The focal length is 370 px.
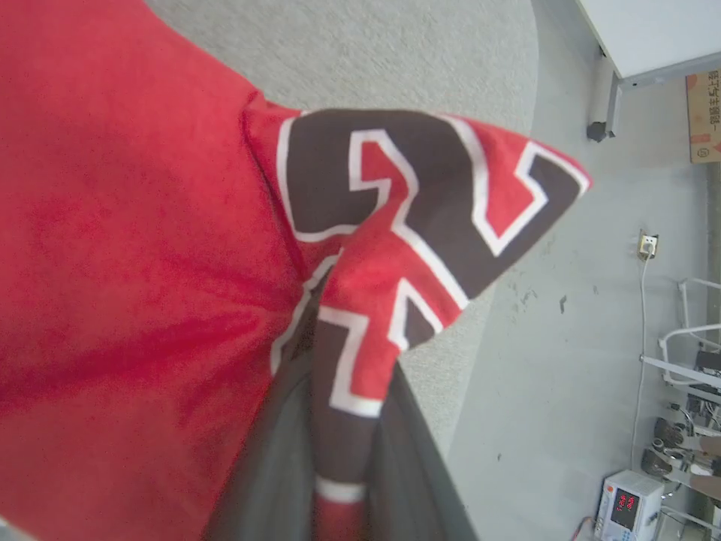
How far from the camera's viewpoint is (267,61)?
14.1cm

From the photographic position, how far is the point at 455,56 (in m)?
0.220

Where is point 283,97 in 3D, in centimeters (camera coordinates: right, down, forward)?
(-3.2, -7.1, 14.7)

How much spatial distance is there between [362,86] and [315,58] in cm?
2.7

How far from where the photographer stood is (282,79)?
0.480 ft

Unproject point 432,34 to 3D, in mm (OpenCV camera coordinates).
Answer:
(40, -131, 206)

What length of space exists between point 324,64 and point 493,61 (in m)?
0.142

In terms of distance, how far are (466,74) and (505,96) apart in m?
0.045

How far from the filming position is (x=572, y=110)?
101.8cm

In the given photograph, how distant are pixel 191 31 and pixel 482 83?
0.183m

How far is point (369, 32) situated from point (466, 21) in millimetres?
87

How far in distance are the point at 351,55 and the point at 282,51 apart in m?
0.037

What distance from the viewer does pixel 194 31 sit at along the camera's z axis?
0.122 metres

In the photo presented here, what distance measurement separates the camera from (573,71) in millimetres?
1009

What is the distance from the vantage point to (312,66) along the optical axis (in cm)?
15.5

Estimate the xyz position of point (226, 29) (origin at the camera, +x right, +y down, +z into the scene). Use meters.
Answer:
(-0.050, -0.089, 0.130)

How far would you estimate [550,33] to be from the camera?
0.915 m

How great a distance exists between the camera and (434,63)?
0.682 ft
